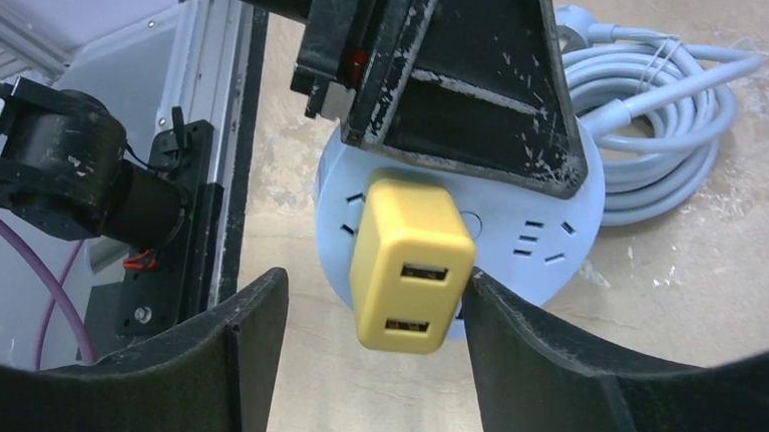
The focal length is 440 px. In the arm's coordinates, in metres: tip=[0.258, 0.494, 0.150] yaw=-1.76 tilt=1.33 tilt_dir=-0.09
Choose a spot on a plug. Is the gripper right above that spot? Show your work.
Plug: at (413, 250)
Spot straight below the gripper: (374, 274)
Offset right in the picture ≈ 0.025 m
Offset up in the picture ≈ -0.007 m, ignoring height (the point only appears above the landing spot because of the viewpoint)
Picture right, in the arm's axes = (cos(yaw), sin(yaw)) = (cos(-1.76), sin(-1.76)) = (-0.188, -0.982)
Picture up, in the arm's axes = (-sin(yaw), cos(yaw)) = (0.982, -0.188)
Move = offset right × picture right + offset up × picture up = 0.025 × (-0.188, -0.982) + (-0.007) × (0.982, -0.188) = (-0.012, -0.023) m
Goal = tip + move = (0.258, 0.494) + (-0.012, -0.023) = (0.246, 0.471) m
Distance to move = √((-0.012)² + (-0.023)²) = 0.026 m
Lined up (within 0.02 m)? 0.026 ≥ 0.02, so no
